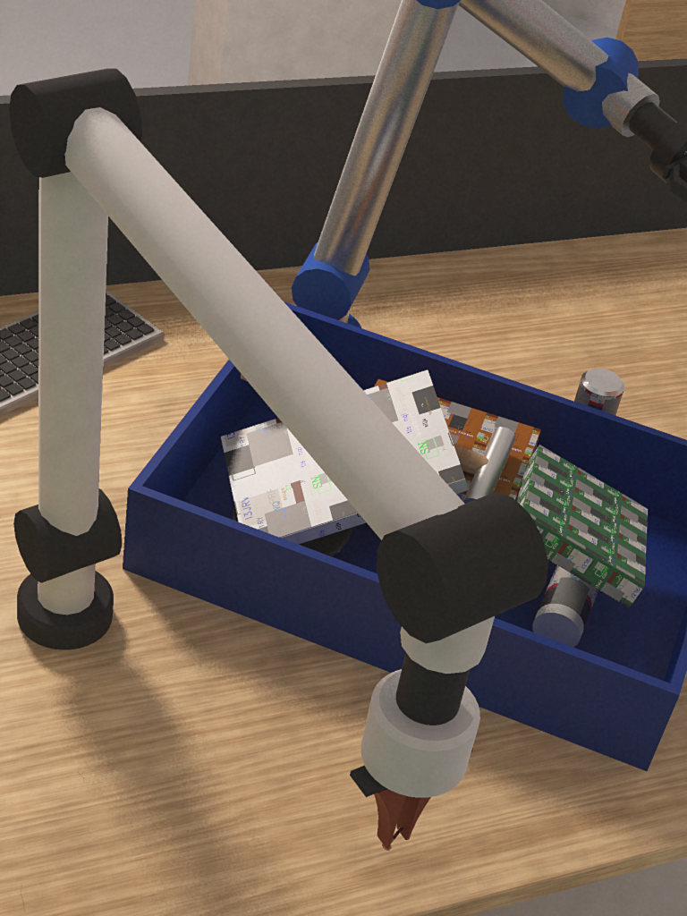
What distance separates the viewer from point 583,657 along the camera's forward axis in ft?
5.109

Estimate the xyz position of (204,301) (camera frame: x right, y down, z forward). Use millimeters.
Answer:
(-101, -114, 1145)

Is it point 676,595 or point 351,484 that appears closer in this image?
point 351,484

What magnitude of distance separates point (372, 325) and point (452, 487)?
50.0 centimetres

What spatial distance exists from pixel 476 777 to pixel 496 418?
47.3 cm

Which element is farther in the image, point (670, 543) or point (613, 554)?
point (670, 543)

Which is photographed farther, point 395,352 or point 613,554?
point 395,352

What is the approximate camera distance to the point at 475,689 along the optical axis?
1636 millimetres

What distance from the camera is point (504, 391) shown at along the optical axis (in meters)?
1.888

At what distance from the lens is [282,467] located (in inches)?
69.24

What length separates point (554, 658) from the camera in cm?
157.0

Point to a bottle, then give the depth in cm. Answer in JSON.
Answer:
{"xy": [564, 608], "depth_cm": 169.7}

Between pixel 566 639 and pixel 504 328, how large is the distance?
1.970 ft

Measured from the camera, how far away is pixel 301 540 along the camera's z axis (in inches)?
67.20

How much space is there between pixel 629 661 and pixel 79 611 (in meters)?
0.598

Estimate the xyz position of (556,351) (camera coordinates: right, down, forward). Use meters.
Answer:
(0.292, -0.146, 2.153)

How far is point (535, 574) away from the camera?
101.0cm

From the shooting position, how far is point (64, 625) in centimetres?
160.7
